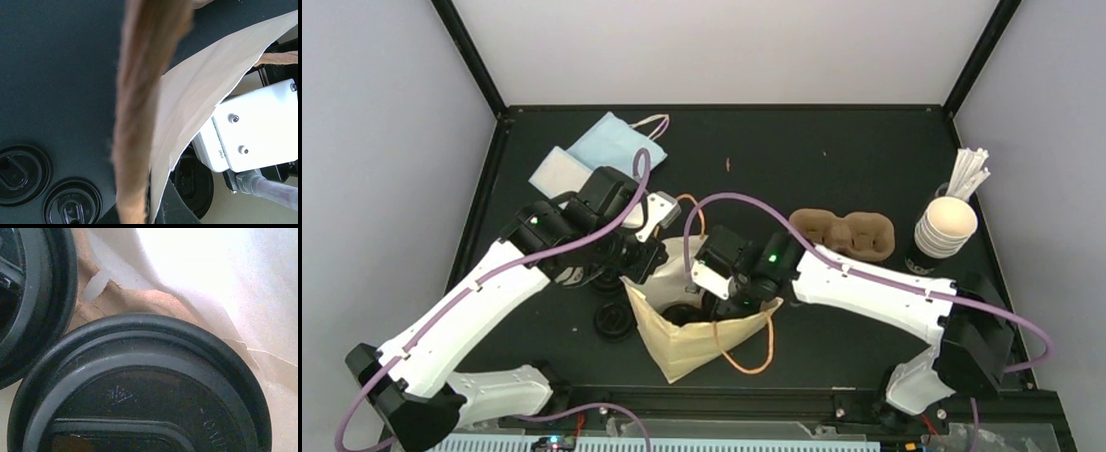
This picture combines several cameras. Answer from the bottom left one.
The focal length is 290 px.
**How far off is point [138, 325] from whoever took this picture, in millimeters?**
about 96 millimeters

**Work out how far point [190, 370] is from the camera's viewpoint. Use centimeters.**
about 8 centimeters

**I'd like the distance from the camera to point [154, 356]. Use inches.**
about 3 inches

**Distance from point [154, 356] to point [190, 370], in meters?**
about 0.01 meters

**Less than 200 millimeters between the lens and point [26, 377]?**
yes

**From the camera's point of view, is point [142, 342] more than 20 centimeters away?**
no

